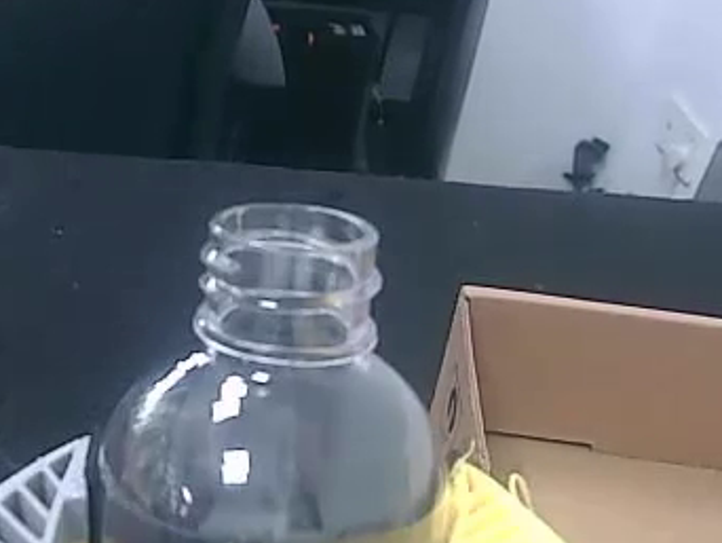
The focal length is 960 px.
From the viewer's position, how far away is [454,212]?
0.44 meters

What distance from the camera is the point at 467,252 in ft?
1.34

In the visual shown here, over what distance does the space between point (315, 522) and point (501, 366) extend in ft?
0.63

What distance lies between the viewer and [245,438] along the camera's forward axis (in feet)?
0.36

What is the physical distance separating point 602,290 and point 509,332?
124 mm

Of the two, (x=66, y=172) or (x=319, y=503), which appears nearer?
(x=319, y=503)

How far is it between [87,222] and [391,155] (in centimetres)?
179.4

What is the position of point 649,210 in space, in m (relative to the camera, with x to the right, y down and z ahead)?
(0.130, -0.027, 0.464)

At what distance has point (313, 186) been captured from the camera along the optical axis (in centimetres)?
44.3

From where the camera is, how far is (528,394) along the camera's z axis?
302 millimetres

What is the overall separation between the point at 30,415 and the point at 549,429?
16.3 centimetres

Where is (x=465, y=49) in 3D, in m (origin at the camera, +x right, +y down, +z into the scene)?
(0.206, -0.446, 2.014)

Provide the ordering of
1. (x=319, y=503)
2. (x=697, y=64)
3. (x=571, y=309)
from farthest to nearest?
1. (x=697, y=64)
2. (x=571, y=309)
3. (x=319, y=503)

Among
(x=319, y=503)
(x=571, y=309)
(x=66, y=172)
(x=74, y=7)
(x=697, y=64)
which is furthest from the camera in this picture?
(x=697, y=64)

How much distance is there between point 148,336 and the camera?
0.33 metres

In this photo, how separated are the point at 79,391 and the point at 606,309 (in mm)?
162

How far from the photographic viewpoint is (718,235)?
452 mm

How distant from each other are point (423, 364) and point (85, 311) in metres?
0.12

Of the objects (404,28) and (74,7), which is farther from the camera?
(404,28)

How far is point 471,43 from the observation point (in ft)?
6.63

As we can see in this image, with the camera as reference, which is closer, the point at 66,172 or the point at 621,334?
the point at 621,334

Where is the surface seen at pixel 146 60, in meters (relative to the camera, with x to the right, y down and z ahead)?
(-0.168, -0.166, 0.747)

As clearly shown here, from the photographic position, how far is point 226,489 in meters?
0.11
